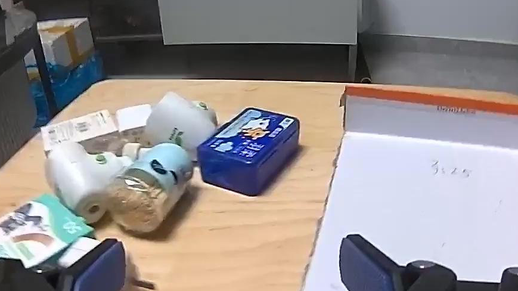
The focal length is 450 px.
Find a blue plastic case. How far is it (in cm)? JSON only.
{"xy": [241, 160], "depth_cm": 34.0}
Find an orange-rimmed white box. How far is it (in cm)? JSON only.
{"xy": [472, 186], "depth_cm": 32.6}
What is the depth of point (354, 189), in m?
0.342
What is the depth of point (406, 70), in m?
1.503
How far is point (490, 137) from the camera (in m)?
0.369
